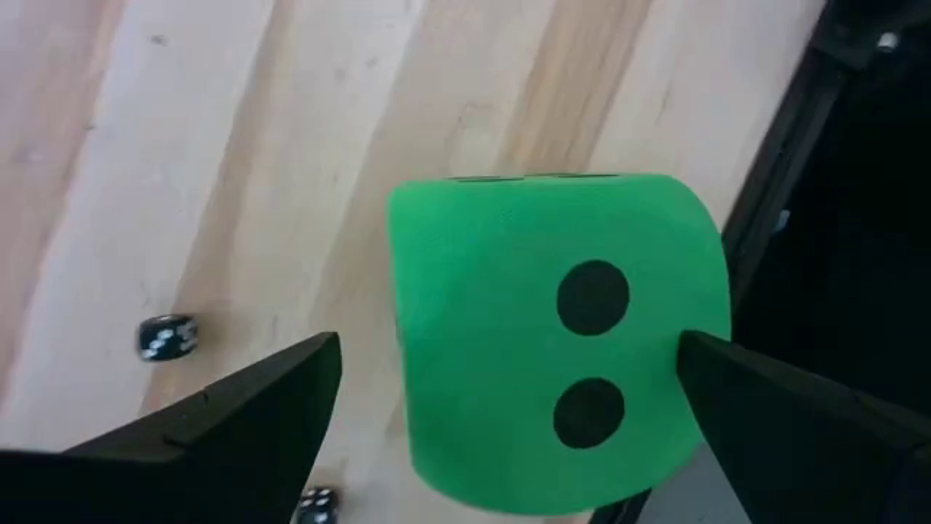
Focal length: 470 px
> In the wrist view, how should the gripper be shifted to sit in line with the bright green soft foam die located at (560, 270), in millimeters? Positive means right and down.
+10, -20
